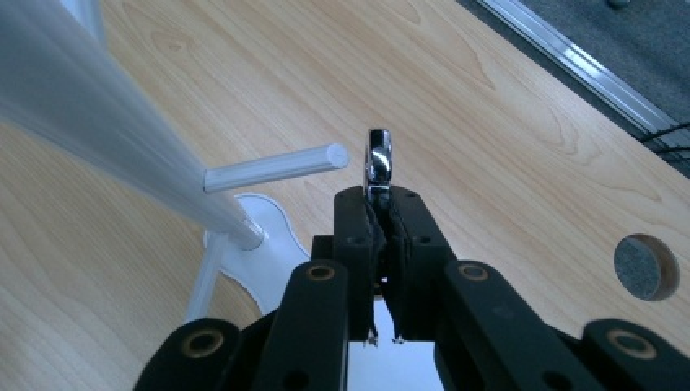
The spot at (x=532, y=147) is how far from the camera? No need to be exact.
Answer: ~0.28 metres
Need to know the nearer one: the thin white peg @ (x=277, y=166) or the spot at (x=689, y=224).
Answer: the thin white peg @ (x=277, y=166)
